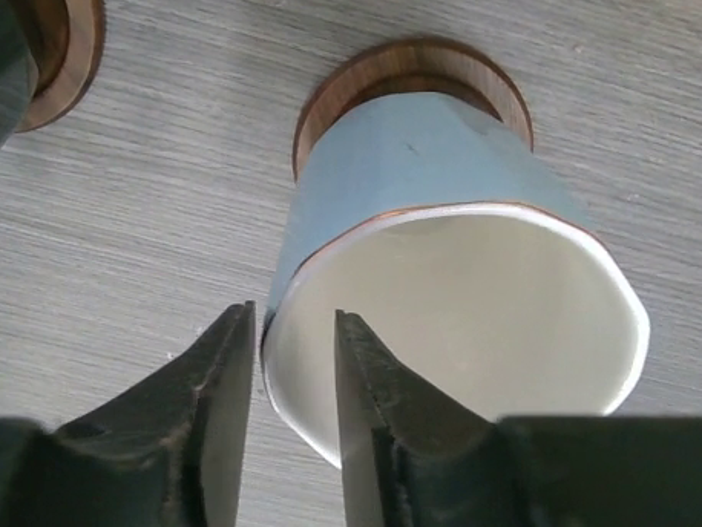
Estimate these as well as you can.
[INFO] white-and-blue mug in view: true
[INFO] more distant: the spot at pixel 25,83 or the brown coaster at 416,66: the brown coaster at 416,66
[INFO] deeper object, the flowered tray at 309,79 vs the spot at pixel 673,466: not found
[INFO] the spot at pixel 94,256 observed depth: 10.0 inches
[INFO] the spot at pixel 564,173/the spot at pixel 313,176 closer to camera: the spot at pixel 313,176
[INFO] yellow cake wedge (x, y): yellow cake wedge not visible
